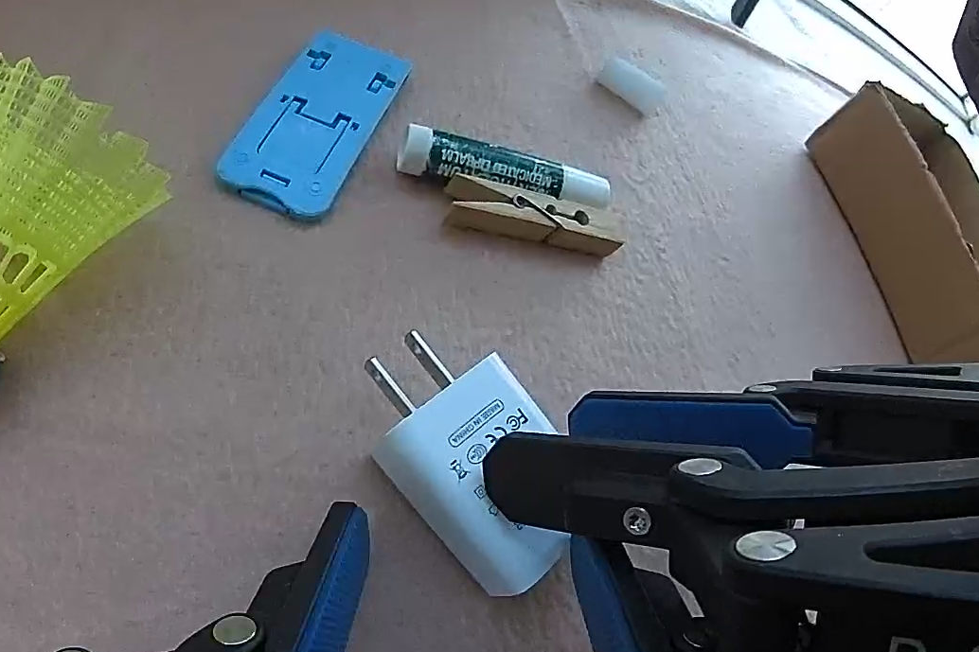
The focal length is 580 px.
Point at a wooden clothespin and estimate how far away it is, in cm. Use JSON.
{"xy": [501, 208], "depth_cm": 17.1}
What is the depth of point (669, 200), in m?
0.221
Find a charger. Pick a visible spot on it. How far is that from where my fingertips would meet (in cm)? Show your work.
Where the fingertips would meet: at (469, 517), depth ≈ 13.1 cm
Charger: at (432, 456), depth ≈ 12.3 cm
Ahead = object depth - fingertip depth = 12.3 - 13.1 = -0.8 cm
Right of the fingertips ≈ -0.8 cm
Down from the fingertips ≈ -1.5 cm
Straight-line distance = sqrt(ahead^2 + right^2 + down^2) = sqrt((-0.8)^2 + (-0.8)^2 + (-1.5)^2) = 1.9 cm
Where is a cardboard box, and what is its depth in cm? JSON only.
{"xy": [932, 238], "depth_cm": 23.0}
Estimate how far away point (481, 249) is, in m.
0.177
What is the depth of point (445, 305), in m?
0.164
